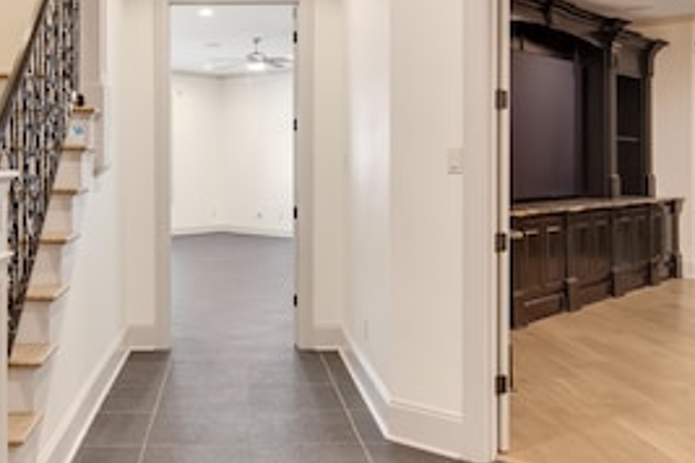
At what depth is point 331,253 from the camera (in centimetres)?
553

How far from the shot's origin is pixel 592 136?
8400 millimetres

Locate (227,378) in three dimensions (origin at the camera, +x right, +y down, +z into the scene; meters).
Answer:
(-0.74, 0.87, 4.81)

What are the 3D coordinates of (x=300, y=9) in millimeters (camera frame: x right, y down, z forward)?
(-332, -1535, 5350)

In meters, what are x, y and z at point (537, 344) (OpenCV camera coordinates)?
(1.31, 0.78, 6.03)

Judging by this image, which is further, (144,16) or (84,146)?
(144,16)

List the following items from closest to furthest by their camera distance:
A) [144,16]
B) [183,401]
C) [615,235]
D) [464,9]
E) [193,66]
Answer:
[464,9] → [183,401] → [144,16] → [615,235] → [193,66]

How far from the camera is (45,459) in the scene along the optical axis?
10.1 feet

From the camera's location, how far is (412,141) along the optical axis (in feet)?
12.1

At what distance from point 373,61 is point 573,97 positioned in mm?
4554

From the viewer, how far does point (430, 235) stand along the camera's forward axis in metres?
3.66

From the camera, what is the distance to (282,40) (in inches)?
433

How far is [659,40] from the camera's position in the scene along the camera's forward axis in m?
9.19

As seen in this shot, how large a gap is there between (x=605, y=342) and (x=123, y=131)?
3.75 meters

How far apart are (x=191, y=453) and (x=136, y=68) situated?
2734mm

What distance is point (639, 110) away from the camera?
30.1 feet

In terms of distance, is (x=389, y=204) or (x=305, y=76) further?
(x=305, y=76)

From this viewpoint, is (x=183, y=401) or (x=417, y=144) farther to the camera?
(x=183, y=401)

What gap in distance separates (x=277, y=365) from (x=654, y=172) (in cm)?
594

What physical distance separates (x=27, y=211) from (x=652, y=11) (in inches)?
292

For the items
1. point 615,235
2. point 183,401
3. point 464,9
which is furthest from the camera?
point 615,235

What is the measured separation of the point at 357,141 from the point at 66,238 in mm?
2008

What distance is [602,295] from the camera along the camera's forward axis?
7868mm
